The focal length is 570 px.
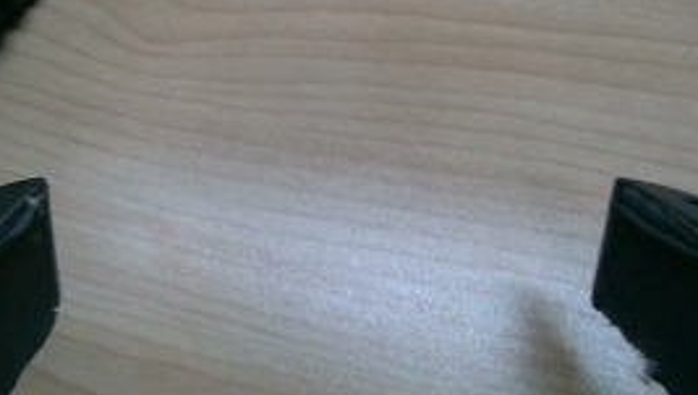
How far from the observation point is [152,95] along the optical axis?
0.141 m

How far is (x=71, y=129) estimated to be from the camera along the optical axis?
0.137 m

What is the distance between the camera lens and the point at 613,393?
0.111 meters

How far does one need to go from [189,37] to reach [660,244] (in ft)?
0.393

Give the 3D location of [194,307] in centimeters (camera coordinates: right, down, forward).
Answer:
(-3.2, 2.3, 11.7)

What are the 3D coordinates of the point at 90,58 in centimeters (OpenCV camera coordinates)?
(-7.1, -3.8, 14.7)

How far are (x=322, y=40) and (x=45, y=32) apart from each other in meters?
0.080

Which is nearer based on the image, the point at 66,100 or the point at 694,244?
the point at 694,244

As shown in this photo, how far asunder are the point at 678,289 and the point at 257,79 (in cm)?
10.1

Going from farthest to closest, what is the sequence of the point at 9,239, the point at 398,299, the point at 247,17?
1. the point at 247,17
2. the point at 398,299
3. the point at 9,239

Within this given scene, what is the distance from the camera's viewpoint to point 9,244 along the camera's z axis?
0.068 m

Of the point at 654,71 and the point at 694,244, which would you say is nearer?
the point at 694,244

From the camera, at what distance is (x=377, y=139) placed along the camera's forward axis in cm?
13.5

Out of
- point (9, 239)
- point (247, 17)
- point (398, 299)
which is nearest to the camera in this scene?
point (9, 239)

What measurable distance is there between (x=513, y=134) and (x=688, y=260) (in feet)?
0.208

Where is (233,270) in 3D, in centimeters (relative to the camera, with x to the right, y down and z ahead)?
(-2.5, 1.6, 12.1)

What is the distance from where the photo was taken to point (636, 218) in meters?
0.085

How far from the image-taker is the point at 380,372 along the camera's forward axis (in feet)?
0.368

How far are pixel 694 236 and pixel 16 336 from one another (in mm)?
87

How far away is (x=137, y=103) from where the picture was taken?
140mm

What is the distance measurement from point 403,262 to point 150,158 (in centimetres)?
6.4

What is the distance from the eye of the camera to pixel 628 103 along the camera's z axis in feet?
0.457
